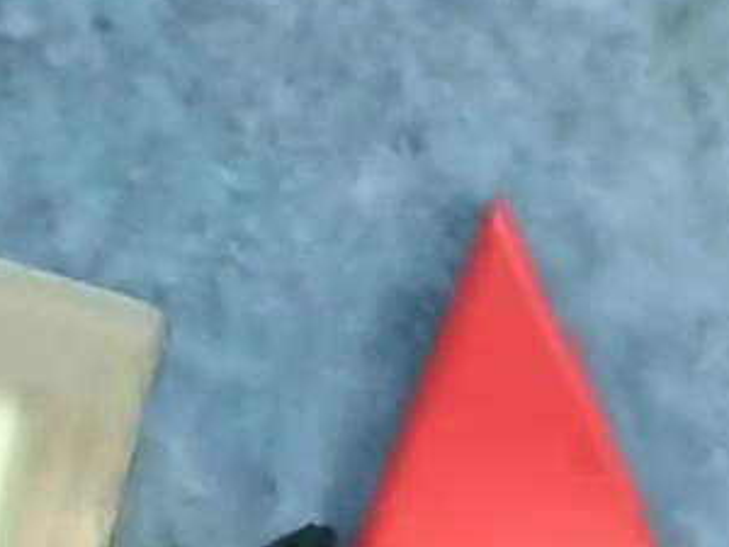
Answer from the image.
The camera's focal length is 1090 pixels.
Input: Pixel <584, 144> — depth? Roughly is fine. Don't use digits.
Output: One hundred fifteen millimetres.
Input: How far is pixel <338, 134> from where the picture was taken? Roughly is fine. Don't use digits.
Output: One hundred sixteen millimetres.
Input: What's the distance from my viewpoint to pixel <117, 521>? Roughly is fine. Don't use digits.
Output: One hundred thirty millimetres.
